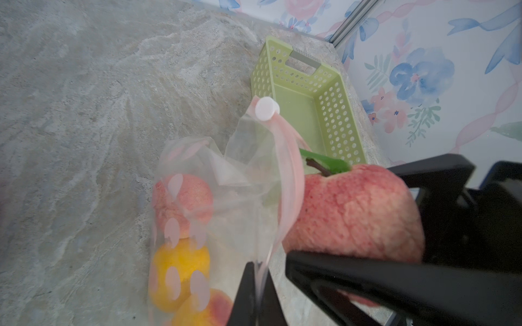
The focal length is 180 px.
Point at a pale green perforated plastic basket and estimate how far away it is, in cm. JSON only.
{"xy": [310, 97], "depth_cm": 47.9}
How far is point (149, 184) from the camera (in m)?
0.239
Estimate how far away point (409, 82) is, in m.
0.558
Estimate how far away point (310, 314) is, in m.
0.289
